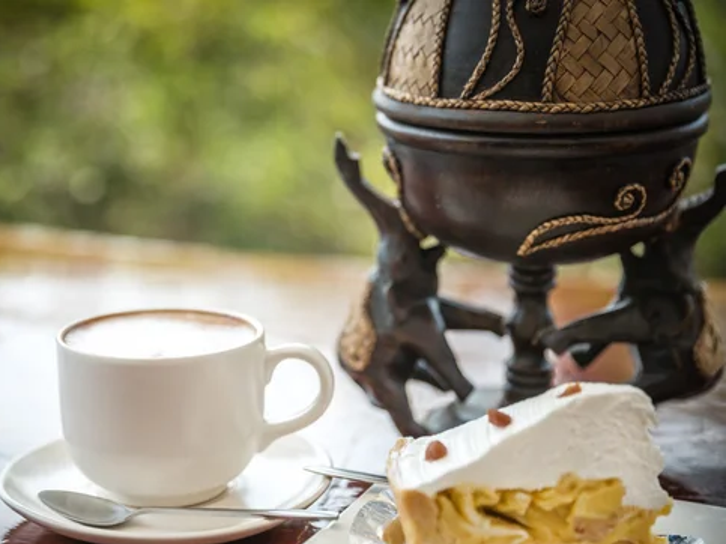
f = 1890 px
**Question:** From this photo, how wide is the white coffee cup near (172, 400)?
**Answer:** 8.3cm

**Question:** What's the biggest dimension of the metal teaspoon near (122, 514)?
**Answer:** 12.5cm

